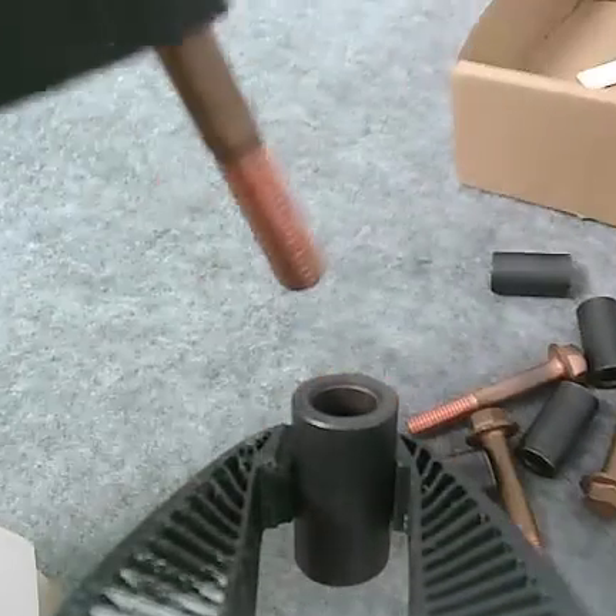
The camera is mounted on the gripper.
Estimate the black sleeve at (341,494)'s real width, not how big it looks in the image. 0.020 metres
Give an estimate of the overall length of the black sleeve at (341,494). 0.043 metres
